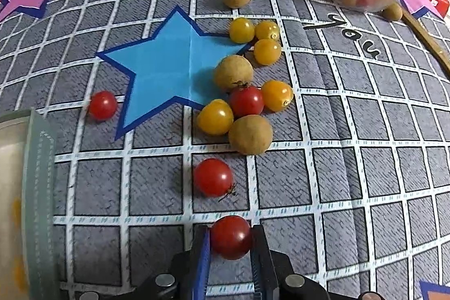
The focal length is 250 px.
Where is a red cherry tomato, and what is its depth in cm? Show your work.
Location: (231, 237)
Edge pixels: (228, 215), (233, 260)
Size in pixels = √((233 − 228)² + (260 − 215)²) = 45 px
Actual size ≈ 2.2 cm
Distance = focal length × actual size / size in pixels = 250 × 2.2 / 45 = 12.2 cm
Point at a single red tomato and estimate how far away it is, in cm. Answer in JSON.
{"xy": [103, 105], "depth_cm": 14.7}
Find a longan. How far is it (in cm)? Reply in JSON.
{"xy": [393, 11], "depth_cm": 21.4}
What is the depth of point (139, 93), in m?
0.167
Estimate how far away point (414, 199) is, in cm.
15.9
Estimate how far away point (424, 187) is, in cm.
16.3
